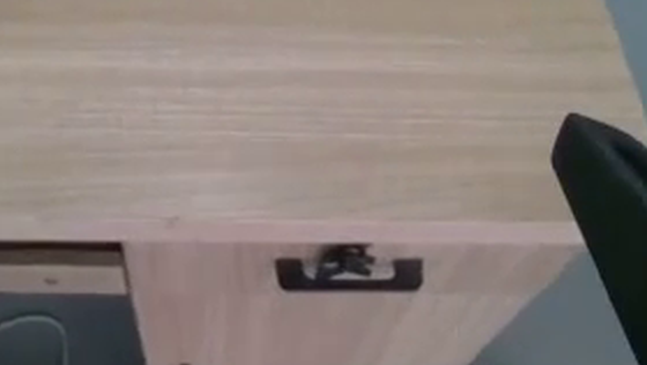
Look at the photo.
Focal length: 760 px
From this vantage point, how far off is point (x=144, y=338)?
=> 68.6 cm.
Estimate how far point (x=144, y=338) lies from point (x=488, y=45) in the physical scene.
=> 38.8 cm.
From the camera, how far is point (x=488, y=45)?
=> 57.7 cm.
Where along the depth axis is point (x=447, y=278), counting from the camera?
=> 60.7 cm.
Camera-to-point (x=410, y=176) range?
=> 50.5 cm.
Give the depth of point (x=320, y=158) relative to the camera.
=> 50.1 cm.
